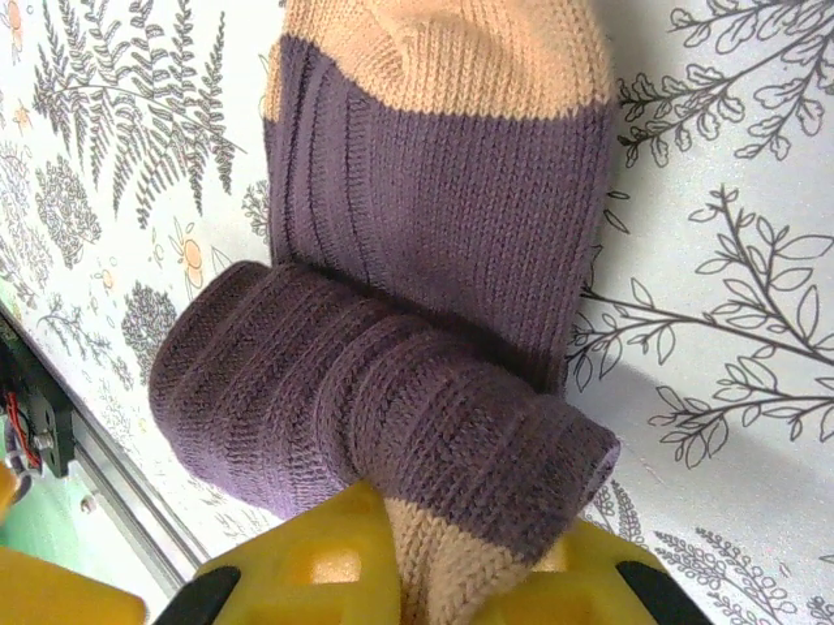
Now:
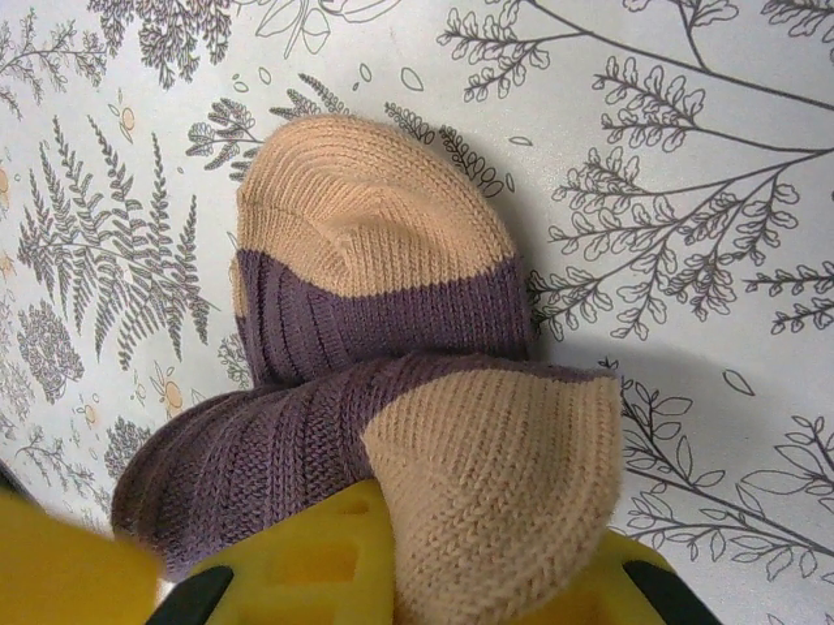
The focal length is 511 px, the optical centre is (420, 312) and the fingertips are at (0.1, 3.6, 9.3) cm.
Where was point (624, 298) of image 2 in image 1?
[764, 103]
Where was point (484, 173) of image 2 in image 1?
out of view
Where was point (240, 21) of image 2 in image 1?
out of view
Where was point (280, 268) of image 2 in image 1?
[327, 64]
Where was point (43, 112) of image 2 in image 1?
out of view
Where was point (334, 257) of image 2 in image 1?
[391, 55]
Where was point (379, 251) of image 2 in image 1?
[448, 59]
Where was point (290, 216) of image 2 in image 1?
[351, 1]
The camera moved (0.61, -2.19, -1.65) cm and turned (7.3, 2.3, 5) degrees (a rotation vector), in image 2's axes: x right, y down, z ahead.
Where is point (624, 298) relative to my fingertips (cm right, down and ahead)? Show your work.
In image 1: (764, 103)
Lens distortion: small
With the camera's turn undone = (764, 103) rotated by (-7.3, -2.3, -5) degrees = (705, 154)
Shift in y = 154 - 298 = -144 px
Pixels from centre = 154 - 312 = -158 px
Depth = (focal length * move down - pixels from centre * move ahead) / shift = (511 * (-2.19) - (-158) * (-1.65)) / (-144) = (-1119.09 - 260.7) / (-144) = -1379.79 / (-144) = 9.6 cm
Right of the camera = (x - centre x) * depth / focal length = (624 - 420) * 9.6 / 511 = 3.8 cm
Down from the camera = (y - centre y) * depth / focal length = (298 - 312) * 9.6 / 511 = -0.3 cm
Offset = (right, down, depth) - fingertips = (3.8, -0.3, 9.6) - (0.1, 3.6, 9.3) = (3.7, -3.9, 0.3) cm
Would the fingertips close on that exact spot? no
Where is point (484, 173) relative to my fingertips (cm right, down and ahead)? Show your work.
In image 1: out of view, so can't triangulate
Depth: about 10.4 cm
Right of the camera = (x - centre x) * depth / focal length = (484 - 420) * 10.4 / 511 = 1.3 cm
Down from the camera = (y - centre y) * depth / focal length = (173 - 312) * 10.4 / 511 = -2.8 cm
Offset = (right, down, depth) - fingertips = (1.3, -2.8, 10.4) - (0.1, 3.6, 9.3) = (1.2, -6.4, 1.1) cm
Would the fingertips close on that exact spot? no
